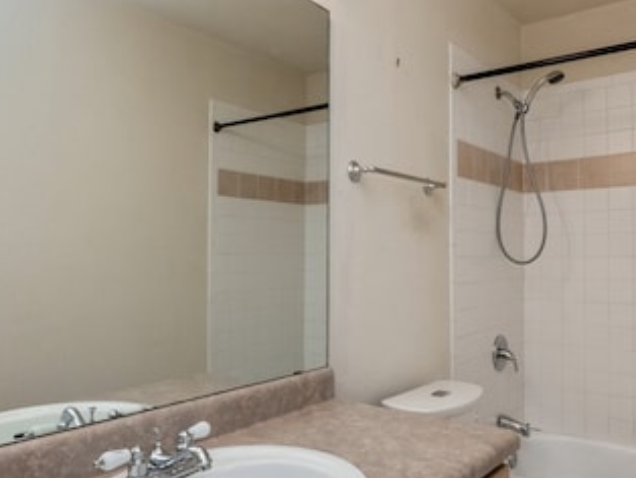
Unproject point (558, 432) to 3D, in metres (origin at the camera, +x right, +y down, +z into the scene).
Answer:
(1.14, 0.91, 2.40)

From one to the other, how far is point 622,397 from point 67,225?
7.51ft

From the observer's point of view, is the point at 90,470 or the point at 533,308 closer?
the point at 90,470

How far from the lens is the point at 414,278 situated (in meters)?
1.83

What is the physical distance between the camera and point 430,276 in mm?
1910

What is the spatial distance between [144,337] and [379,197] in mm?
840

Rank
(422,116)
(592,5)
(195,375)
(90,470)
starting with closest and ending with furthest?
(90,470)
(195,375)
(422,116)
(592,5)

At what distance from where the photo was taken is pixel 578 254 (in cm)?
240

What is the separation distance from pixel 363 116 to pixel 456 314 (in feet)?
2.84

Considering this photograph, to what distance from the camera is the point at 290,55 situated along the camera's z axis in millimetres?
1454

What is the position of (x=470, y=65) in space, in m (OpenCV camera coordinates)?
(0.64, -0.71, 2.19)

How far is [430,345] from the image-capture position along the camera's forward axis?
1888mm

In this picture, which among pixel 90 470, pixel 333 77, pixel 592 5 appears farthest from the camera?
pixel 592 5

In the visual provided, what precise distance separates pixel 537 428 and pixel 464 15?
189 cm

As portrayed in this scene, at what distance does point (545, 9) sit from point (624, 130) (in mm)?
681

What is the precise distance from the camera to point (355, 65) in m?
1.62

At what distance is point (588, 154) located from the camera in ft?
7.85

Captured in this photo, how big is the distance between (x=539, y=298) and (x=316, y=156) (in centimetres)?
155

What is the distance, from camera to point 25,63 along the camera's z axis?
101 cm

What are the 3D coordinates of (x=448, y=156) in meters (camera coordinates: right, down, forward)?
(0.51, -0.31, 2.04)

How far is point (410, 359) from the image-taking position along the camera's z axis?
179 cm

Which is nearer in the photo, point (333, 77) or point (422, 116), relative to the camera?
point (333, 77)

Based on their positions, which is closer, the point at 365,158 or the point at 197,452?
the point at 197,452
